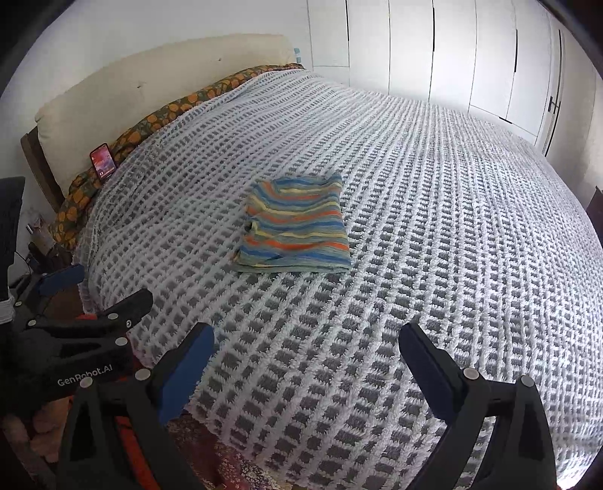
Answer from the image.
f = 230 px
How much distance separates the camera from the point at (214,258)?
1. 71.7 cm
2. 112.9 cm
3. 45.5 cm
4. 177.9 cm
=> 3
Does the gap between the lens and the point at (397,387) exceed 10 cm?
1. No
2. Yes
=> 2
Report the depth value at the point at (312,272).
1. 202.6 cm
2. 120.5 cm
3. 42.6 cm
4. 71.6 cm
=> 3
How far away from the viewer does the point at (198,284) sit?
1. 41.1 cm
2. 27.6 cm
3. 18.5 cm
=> 1
